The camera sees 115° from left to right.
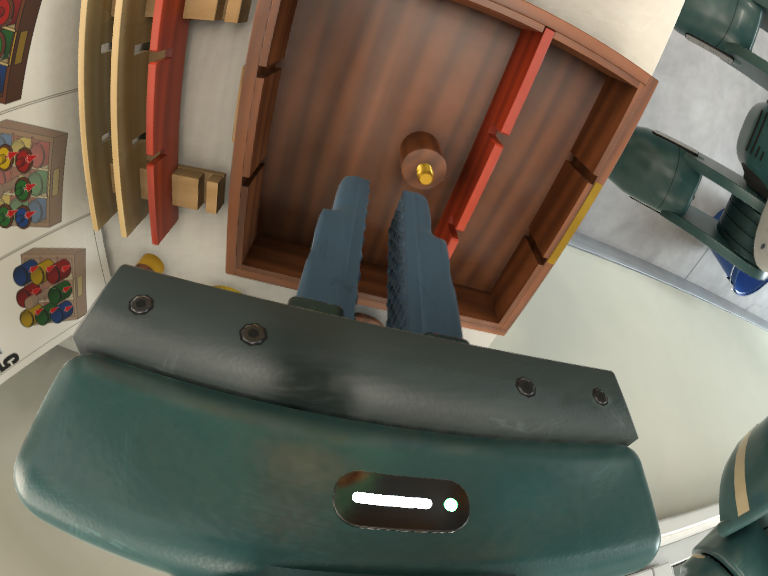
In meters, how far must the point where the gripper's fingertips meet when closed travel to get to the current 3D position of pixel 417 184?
0.057

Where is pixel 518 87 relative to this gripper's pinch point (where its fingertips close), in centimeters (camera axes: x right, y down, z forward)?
(6.6, -6.4, 0.9)

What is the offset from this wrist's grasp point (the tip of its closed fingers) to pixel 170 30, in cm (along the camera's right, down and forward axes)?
(-11.0, -10.2, -0.4)

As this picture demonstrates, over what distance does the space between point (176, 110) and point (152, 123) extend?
28 mm

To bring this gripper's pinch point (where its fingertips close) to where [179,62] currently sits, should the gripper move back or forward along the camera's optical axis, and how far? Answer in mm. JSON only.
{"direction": "forward", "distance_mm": 21}

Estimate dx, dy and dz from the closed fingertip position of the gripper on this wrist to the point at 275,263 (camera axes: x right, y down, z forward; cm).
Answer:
(-6.8, 1.7, 9.0)

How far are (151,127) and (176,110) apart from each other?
0.028m

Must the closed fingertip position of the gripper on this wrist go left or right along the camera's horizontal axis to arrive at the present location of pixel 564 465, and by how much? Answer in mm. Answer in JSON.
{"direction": "right", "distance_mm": 33}

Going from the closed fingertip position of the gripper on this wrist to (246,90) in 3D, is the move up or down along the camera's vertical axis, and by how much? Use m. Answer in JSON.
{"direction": "up", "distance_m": 0.062}

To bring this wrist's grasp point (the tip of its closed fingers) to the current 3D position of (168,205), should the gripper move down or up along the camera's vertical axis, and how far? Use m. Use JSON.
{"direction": "up", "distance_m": 0.022}

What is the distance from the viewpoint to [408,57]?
0.585ft

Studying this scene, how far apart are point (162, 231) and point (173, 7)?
0.143m

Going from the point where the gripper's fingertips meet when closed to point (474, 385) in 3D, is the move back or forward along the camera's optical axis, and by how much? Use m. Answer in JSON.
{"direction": "back", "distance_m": 0.084}

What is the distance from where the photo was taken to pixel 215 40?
17.4 centimetres

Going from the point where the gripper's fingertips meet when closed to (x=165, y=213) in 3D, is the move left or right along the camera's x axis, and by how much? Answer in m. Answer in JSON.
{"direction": "left", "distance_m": 0.143}

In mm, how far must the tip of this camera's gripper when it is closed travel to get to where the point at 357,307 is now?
169

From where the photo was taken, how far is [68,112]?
0.173 m

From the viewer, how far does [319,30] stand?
0.551ft

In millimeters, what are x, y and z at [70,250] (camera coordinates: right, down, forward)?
(-250, -30, 231)

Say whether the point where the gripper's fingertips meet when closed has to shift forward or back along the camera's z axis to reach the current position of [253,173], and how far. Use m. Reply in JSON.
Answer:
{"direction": "forward", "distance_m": 0.057}
